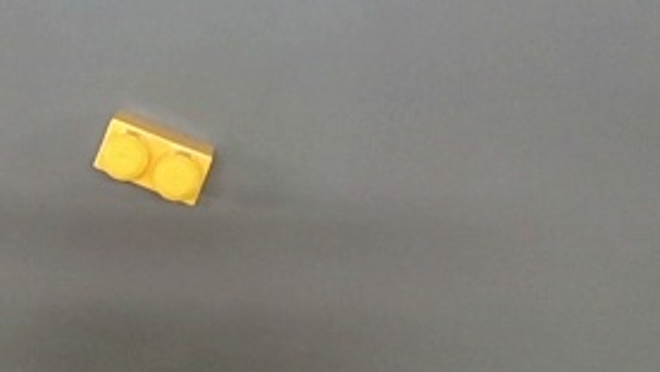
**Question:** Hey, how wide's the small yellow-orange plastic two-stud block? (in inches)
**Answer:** 1.5

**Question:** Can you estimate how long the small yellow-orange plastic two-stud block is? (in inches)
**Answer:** 2.4

